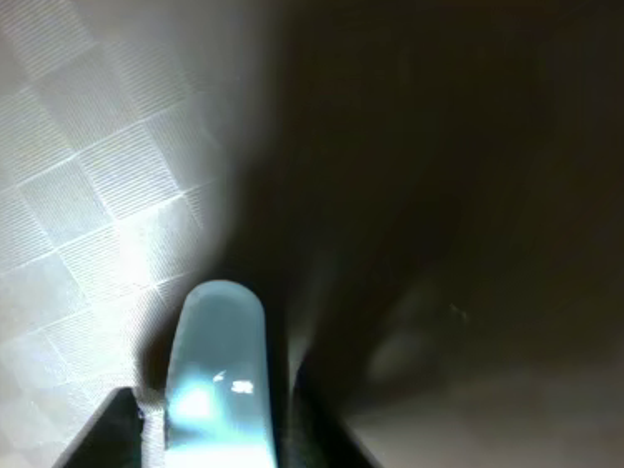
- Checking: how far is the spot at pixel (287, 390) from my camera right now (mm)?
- 95 mm
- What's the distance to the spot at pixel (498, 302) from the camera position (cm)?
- 8.6 cm
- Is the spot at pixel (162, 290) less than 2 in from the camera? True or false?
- false
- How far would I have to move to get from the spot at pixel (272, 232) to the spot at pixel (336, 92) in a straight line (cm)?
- 2.3 cm
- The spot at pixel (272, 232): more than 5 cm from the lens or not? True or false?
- true
